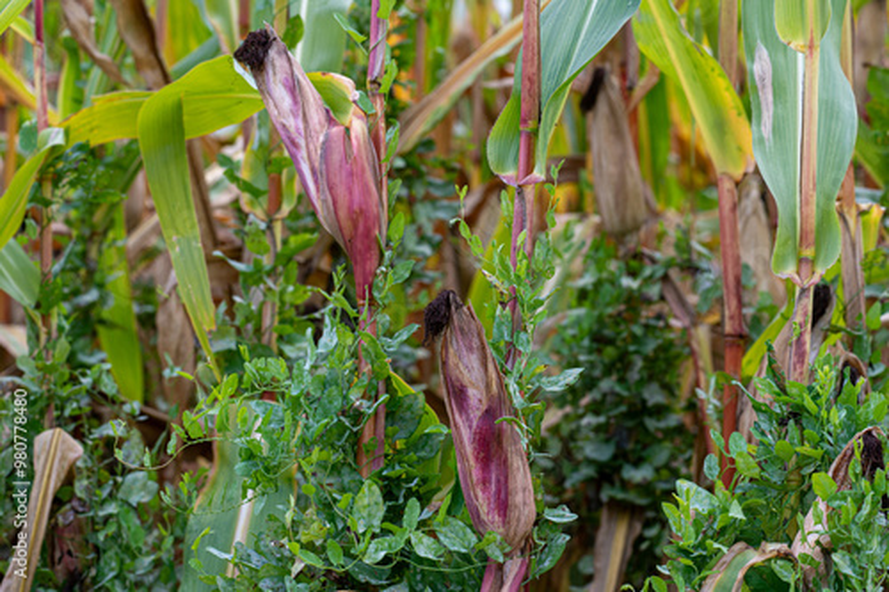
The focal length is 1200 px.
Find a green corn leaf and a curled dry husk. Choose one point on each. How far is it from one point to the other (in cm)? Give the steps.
Green corn leaf: pixel (178, 205), depth ≈ 121.5 cm
Curled dry husk: pixel (484, 436), depth ≈ 91.5 cm
Gap across the image ≈ 35.9 cm
Depth gap = 121.5 - 91.5 = 30.0 cm
Total distance = √(gap across the image² + depth gap²) = √(35.9² + 30.0²) = 46.8 cm
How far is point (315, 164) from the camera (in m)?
0.97
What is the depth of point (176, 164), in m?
1.21
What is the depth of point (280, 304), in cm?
125.4
